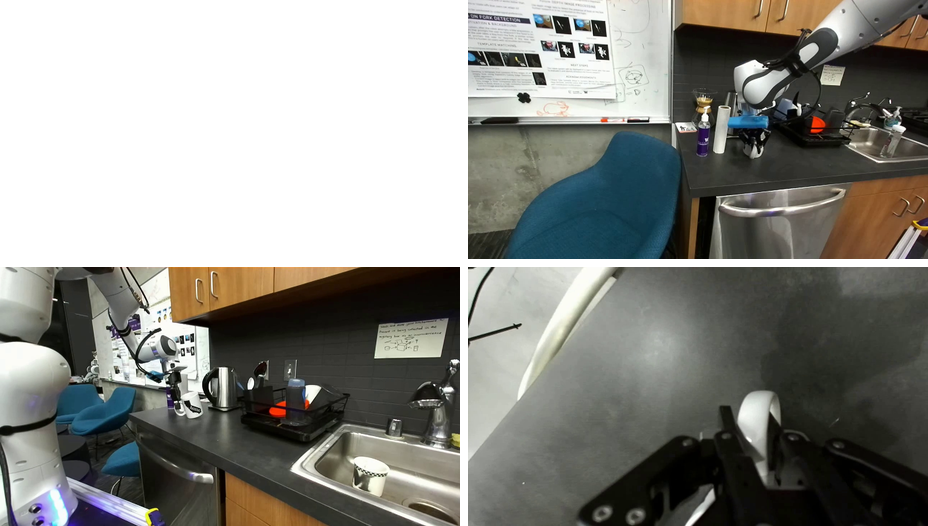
For this image, determine the depth of the curved white handle at pixel 755,411. A rough figure will do. Answer in a sentence.
Answer: From the viewpoint of this photo, the curved white handle at pixel 755,411 is 0.15 metres away.
From where the camera is, is the spot at pixel 820,376 the more distant one compared to the spot at pixel 569,398? Return a boolean.
Answer: false
does the spot at pixel 749,424 sit closer to the lens than the spot at pixel 670,303 does
Return a boolean.
Answer: true
Verify: the spot at pixel 761,311 has smaller depth from the camera than the spot at pixel 497,379. Return a boolean.
Answer: true
What's the depth of the spot at pixel 888,445 in this frame? A rough figure will do. Answer in a sentence.
Answer: The z-distance from the camera to the spot at pixel 888,445 is 0.21 metres.
